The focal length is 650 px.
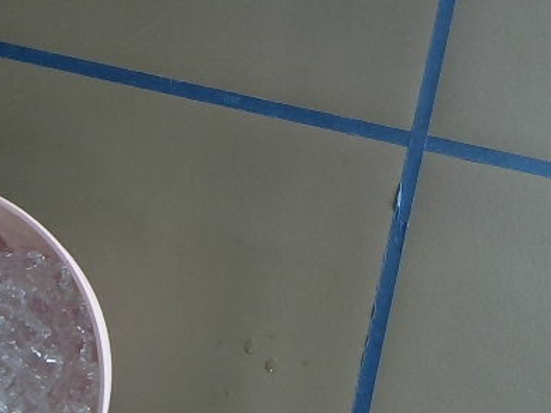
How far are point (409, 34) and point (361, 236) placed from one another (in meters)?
0.134

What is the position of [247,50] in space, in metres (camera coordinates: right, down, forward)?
(-0.018, -0.101, 0.420)

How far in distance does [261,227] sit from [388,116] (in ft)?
0.352

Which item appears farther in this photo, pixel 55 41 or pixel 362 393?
pixel 55 41

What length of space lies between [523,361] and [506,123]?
0.148 m

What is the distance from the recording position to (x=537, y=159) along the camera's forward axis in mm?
409

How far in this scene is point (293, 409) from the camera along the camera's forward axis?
396 millimetres

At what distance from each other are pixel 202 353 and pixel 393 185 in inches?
6.22

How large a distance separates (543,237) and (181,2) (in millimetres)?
275

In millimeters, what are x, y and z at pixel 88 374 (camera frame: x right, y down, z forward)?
(-104, 93, 362)

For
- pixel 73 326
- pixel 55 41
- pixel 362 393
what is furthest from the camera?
pixel 55 41

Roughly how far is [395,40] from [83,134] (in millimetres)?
209

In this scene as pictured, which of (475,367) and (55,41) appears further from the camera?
(55,41)

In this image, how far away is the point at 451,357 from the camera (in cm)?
39.8

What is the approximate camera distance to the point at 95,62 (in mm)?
421

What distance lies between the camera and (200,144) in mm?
414

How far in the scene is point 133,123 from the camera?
16.40 inches

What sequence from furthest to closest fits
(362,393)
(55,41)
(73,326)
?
(55,41)
(362,393)
(73,326)

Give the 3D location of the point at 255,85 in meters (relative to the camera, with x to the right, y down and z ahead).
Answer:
(-0.013, -0.078, 0.418)

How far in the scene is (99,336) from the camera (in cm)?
30.9

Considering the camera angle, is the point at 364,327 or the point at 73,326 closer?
the point at 73,326

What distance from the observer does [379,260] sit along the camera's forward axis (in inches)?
15.93

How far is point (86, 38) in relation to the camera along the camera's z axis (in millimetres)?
423
